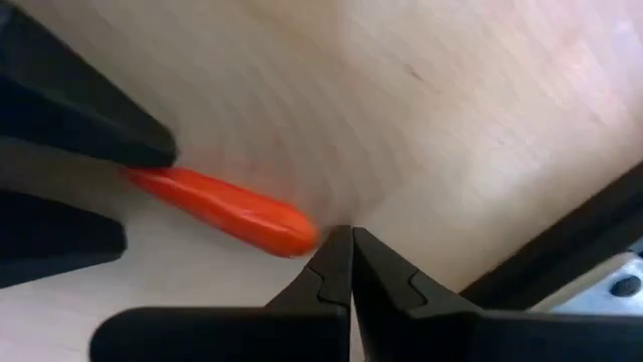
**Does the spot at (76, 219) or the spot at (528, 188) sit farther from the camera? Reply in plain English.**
It would be the spot at (528, 188).

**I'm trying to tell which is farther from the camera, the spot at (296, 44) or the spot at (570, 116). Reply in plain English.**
My answer is the spot at (570, 116).

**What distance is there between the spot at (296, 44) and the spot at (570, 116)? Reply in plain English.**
I get 8.8 centimeters.

